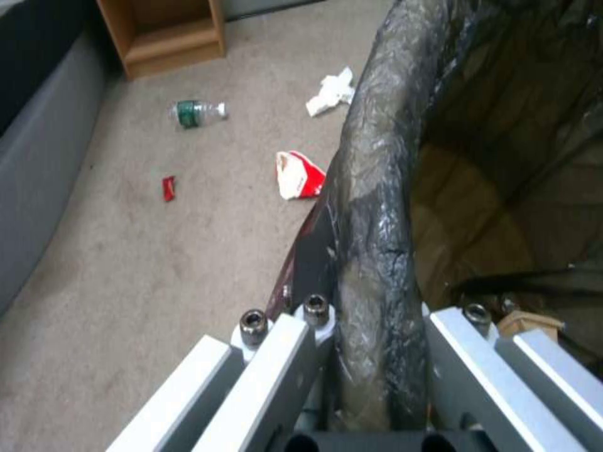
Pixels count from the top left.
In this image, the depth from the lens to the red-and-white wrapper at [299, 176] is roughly 74.5 cm.
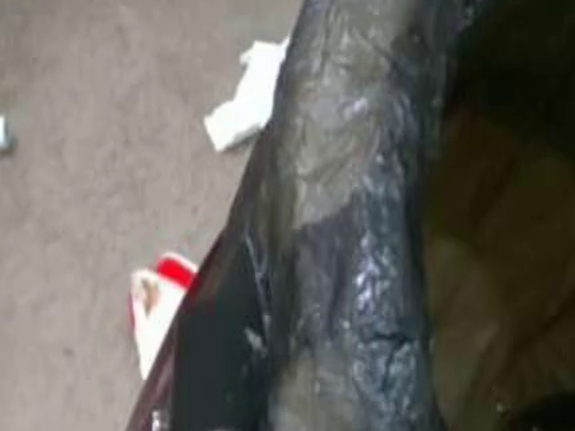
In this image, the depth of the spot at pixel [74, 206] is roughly 74.6 cm.
